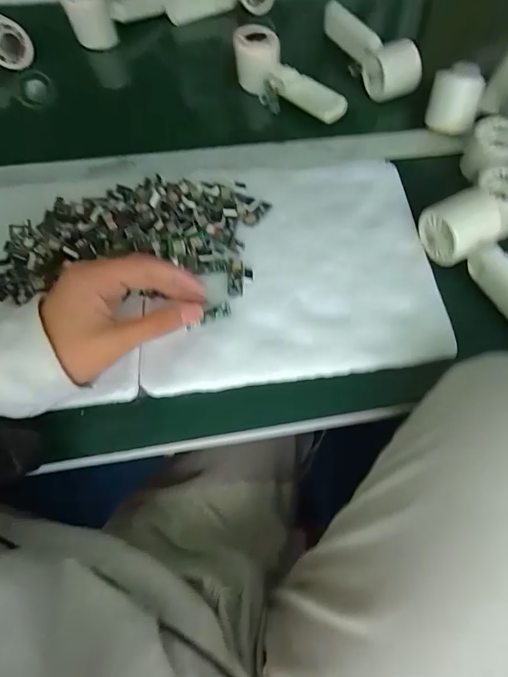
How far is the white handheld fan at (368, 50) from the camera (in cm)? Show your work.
Opposite edges: (334, 0), (401, 97)
True span: about 16.3 cm
Span in the image = sqrt((401 - 334)^2 + (97 - 0)^2) = 118 px
Focal length: about 370 px
Depth = focal length * true span / span in the image = 370 * 16.3 / 118 = 51.1 cm
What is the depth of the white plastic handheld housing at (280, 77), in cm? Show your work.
Opposite edges: (235, 30), (335, 122)
True span: about 17.4 cm
Span in the image = sqrt((335 - 235)^2 + (122 - 30)^2) = 136 px
Depth = focal length * true span / span in the image = 370 * 17.4 / 136 = 47.3 cm
